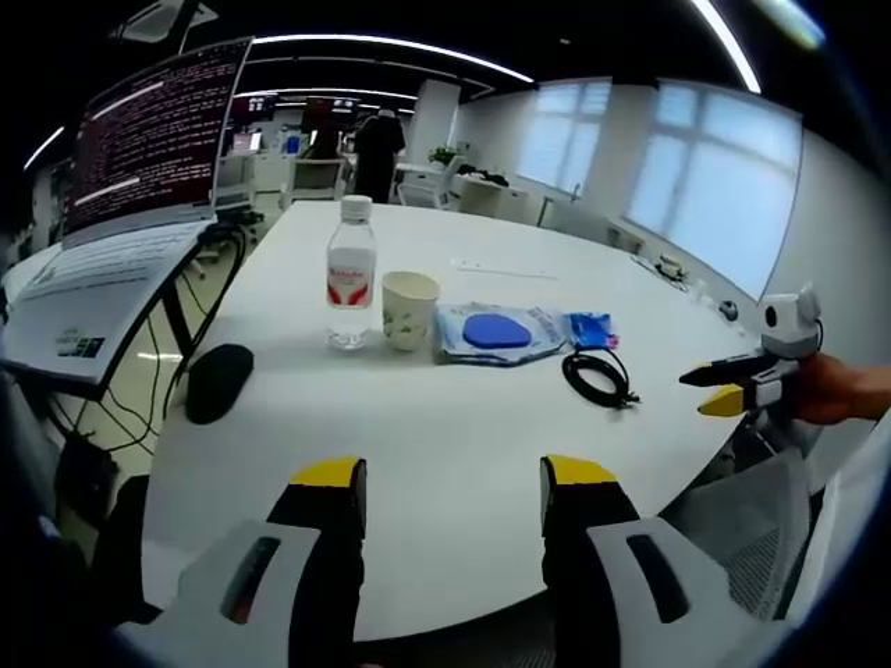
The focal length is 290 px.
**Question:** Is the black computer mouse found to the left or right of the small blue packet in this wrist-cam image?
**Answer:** left

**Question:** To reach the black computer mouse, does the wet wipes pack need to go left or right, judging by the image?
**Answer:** left

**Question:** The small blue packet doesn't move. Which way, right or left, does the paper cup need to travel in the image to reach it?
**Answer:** right

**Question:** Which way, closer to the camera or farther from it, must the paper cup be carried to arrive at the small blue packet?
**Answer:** farther

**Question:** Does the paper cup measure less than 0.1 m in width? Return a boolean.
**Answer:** True

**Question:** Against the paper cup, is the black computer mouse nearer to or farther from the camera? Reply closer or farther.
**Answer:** closer

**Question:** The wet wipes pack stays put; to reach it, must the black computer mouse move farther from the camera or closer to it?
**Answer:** farther

